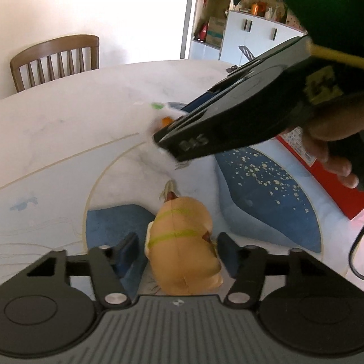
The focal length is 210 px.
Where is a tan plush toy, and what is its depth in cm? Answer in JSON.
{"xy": [182, 252], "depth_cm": 11.3}
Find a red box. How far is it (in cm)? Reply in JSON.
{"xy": [328, 179], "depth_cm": 22.7}
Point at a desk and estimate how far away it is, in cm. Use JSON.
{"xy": [54, 134], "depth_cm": 23.2}
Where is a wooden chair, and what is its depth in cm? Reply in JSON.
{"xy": [55, 50], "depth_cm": 68.0}
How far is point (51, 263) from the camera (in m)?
0.079
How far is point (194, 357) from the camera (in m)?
0.036
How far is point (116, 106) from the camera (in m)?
0.286
